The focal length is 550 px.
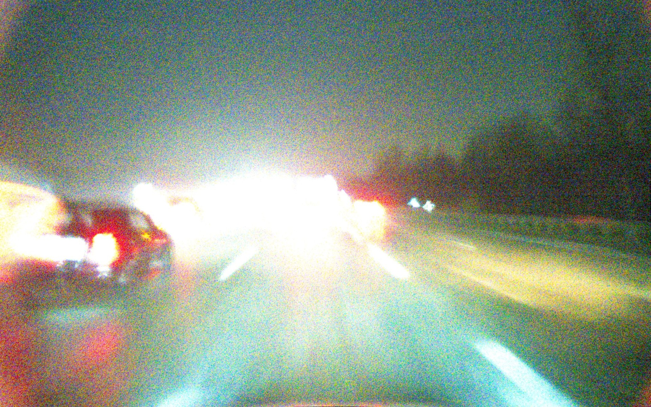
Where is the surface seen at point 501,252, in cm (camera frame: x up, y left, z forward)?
(-155, -529, 1693)

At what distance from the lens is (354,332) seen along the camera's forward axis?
21.1 feet

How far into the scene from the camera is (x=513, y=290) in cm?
941

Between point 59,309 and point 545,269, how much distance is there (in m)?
10.0

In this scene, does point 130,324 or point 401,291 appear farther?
point 401,291

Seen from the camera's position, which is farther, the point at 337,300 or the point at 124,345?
the point at 337,300

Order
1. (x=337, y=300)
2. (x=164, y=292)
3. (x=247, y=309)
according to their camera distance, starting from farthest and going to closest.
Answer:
1. (x=164, y=292)
2. (x=337, y=300)
3. (x=247, y=309)

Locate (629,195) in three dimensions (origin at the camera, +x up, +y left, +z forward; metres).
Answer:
(0.26, -17.83, 32.67)

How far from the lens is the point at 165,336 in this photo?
6.11 m

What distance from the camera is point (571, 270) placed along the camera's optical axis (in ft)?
40.3

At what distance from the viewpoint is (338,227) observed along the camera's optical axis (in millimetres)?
21605

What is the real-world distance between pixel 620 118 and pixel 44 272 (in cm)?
3430

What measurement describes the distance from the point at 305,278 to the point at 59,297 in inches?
192

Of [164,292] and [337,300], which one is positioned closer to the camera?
[337,300]

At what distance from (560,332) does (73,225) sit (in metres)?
6.14

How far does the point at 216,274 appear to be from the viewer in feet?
37.7

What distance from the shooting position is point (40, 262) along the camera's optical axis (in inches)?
267

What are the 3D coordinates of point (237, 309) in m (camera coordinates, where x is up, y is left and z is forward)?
(-1.47, 1.31, 7.72)

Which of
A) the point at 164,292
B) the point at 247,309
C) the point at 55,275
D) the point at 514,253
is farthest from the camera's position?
the point at 514,253

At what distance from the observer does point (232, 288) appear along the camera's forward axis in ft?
31.1

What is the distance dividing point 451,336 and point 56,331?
15.2 feet

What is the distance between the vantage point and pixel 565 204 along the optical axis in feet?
130

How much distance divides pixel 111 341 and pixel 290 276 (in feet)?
18.0
